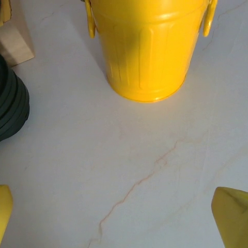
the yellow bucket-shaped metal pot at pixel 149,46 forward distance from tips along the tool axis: 93 millimetres.
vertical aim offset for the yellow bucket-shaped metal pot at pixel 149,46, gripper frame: 56 millimetres up.
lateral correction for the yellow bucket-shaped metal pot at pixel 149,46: Right.
